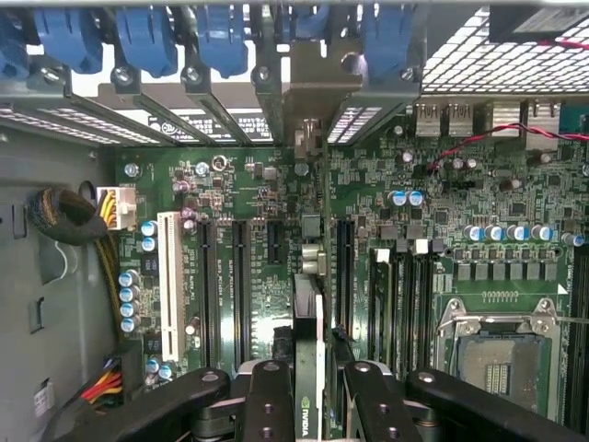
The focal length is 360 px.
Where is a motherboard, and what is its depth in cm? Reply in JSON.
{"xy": [443, 264], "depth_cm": 21.8}
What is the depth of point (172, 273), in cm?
20.8
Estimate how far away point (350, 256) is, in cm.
21.4
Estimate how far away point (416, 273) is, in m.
0.213
